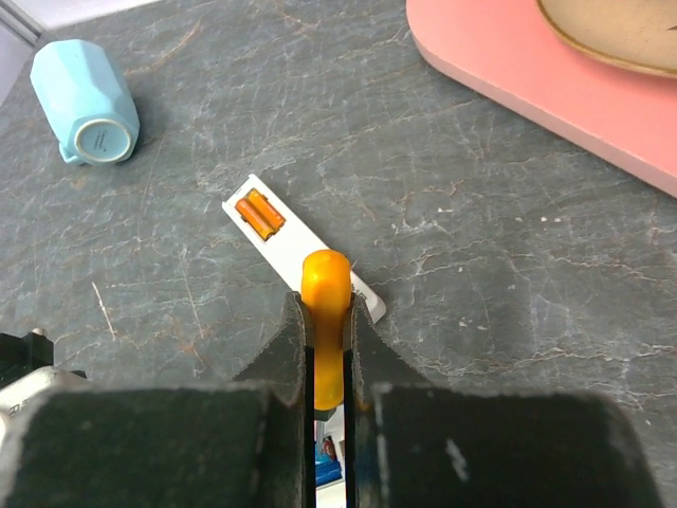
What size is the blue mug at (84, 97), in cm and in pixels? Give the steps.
True span ≈ 12.3 cm
Endpoints: (61, 41), (112, 162)
Span in the image = sqrt((112 - 61)^2 + (162 - 41)^2) = 131 px
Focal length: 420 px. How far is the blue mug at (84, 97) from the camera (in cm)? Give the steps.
Depth = focal length * true span / span in the image = 420 * 12.3 / 131 = 39.4 cm
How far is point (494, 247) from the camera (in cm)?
24.3
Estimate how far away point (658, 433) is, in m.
0.18
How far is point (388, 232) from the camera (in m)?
0.27
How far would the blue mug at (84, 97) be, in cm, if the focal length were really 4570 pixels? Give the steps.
Depth = focal length * true span / span in the image = 4570 * 12.3 / 131 = 429.1 cm
